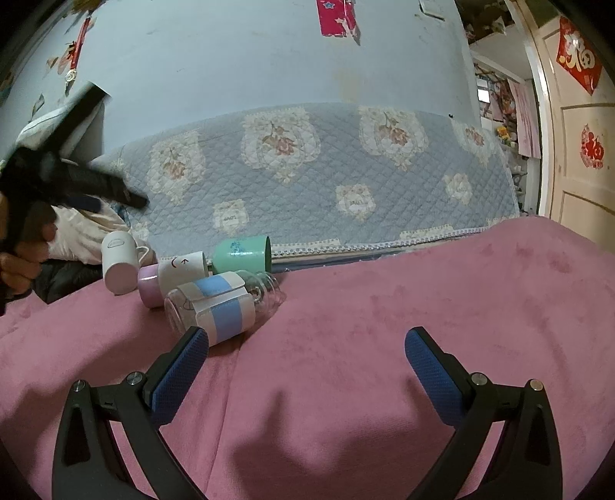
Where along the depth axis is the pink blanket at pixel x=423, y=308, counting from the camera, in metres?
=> 0.259
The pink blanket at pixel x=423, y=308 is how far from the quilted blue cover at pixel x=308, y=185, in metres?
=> 0.375
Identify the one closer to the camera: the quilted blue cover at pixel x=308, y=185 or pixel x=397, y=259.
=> pixel x=397, y=259
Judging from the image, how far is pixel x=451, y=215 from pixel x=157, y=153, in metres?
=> 0.801
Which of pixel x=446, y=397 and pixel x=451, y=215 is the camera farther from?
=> pixel x=451, y=215
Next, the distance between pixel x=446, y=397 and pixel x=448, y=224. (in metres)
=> 0.544
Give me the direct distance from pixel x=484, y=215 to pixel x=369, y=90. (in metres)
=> 0.478
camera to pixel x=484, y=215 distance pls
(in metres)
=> 0.495
